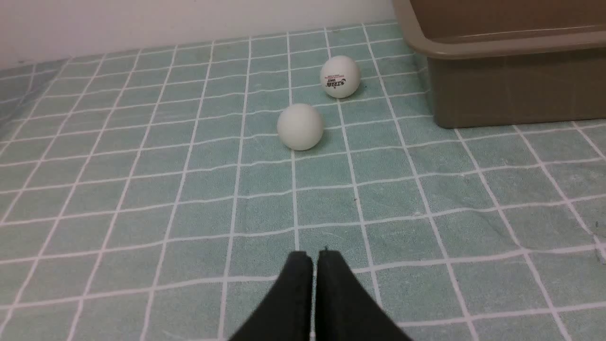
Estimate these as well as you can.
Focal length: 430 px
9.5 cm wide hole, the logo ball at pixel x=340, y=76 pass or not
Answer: Yes
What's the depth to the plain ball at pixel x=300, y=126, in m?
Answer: Somewhere near 0.351 m.
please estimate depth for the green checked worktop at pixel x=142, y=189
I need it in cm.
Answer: 34.8 cm.
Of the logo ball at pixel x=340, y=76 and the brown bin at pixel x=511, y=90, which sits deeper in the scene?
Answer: I think the logo ball.
